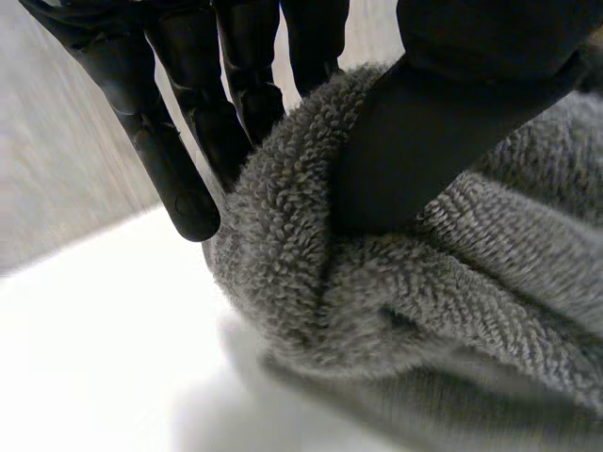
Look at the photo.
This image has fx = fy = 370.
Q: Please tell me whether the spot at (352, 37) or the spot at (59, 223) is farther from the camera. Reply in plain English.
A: Of the spot at (352, 37) and the spot at (59, 223), the more distant from the viewpoint is the spot at (352, 37).
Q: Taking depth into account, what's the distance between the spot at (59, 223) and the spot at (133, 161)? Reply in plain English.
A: The real-world distance between the spot at (59, 223) and the spot at (133, 161) is approximately 14.7 cm.
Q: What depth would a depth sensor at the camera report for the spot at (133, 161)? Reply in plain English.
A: The depth of the spot at (133, 161) is 61.3 cm.
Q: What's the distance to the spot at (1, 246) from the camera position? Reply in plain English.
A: Measured from the camera, the spot at (1, 246) is 53.2 cm away.
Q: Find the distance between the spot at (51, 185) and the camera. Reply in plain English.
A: The depth of the spot at (51, 185) is 55.3 cm.
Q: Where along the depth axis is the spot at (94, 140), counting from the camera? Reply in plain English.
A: From the lens, the spot at (94, 140) is about 57.4 cm away.
